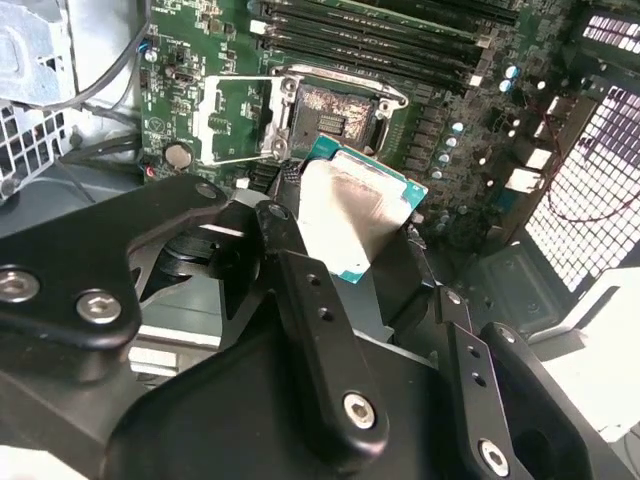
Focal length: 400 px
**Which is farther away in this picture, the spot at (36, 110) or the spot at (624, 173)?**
the spot at (36, 110)

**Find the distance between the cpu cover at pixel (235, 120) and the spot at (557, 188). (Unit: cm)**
24.1cm

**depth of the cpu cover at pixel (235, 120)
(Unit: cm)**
30.2cm

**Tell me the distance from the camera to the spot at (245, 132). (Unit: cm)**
30.7cm

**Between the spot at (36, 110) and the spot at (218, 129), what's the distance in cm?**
12.5cm

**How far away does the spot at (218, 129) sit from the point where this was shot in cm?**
30.7cm

